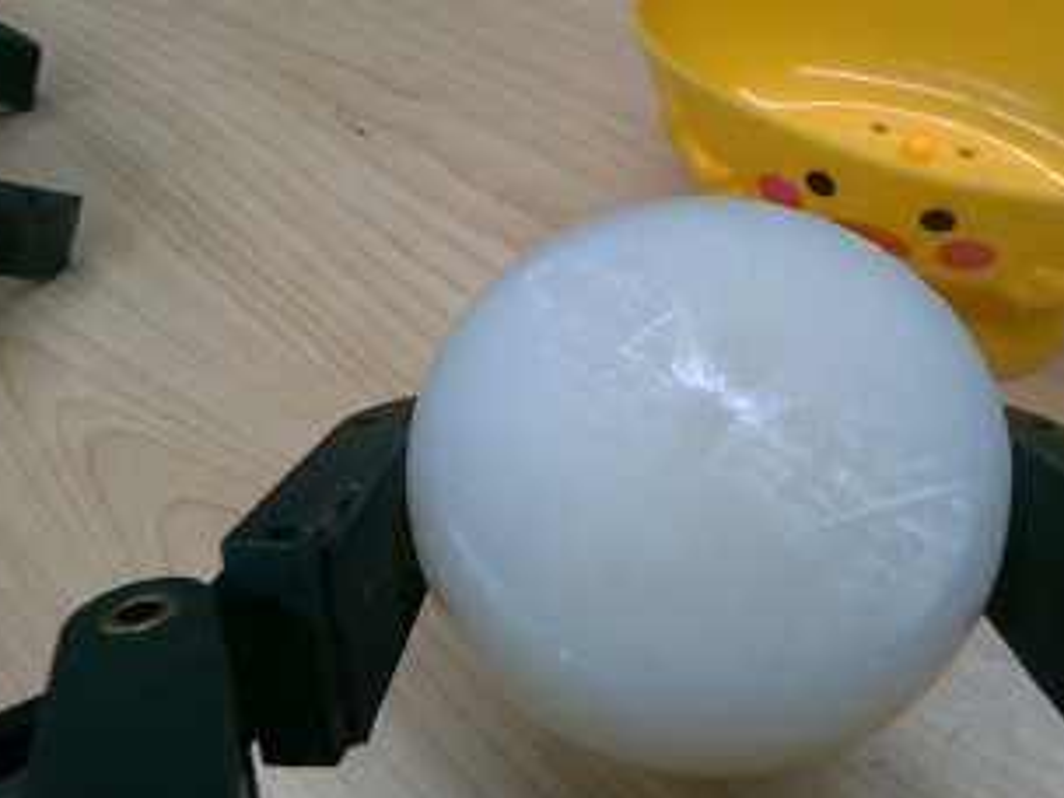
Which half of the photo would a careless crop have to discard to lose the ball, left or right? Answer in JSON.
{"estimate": "right"}
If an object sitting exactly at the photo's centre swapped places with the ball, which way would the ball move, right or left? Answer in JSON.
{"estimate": "left"}
